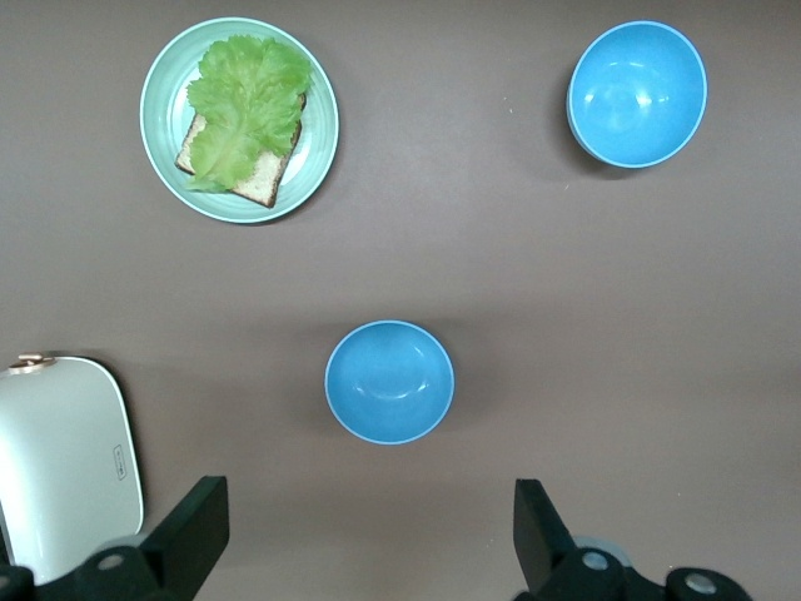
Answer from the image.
I need the distance from the fingertips to the blue bowl located at column 391, row 387.
38.6 centimetres
